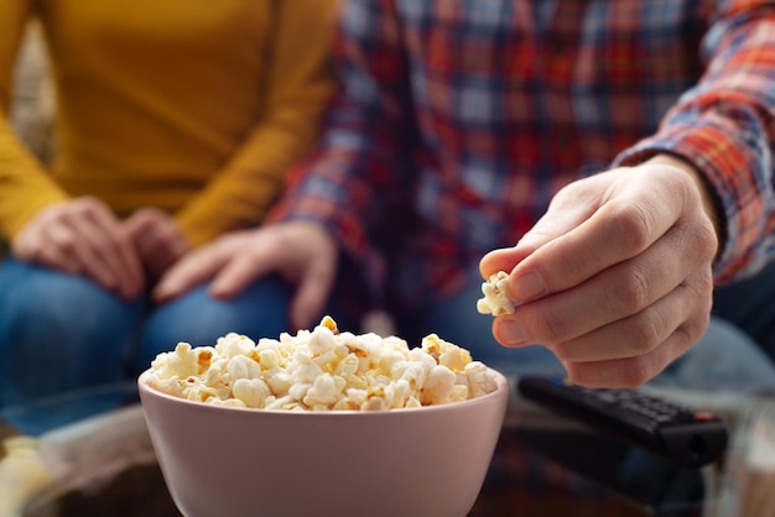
camera-nearest of point column 27, row 261 and the black remote: The black remote
camera-nearest of point column 78, row 269 and point column 636, row 366: Point column 636, row 366
d(point column 612, row 324, the black remote at column 634, row 418): 11 cm
straight-line distance point column 636, row 366 to point column 78, row 269: 55 cm
point column 612, row 324 range from camera: 63 cm
